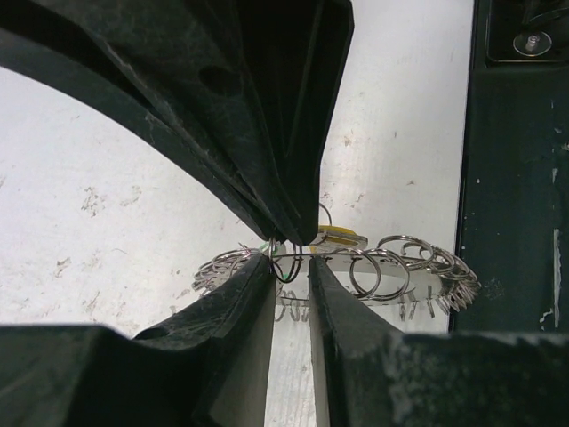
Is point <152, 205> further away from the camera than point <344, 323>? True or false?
true
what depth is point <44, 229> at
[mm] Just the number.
405
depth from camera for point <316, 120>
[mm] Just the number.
127
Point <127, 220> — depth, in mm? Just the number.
379
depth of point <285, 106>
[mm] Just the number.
108
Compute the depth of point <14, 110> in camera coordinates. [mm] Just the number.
505
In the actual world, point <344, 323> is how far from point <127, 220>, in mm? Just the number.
341
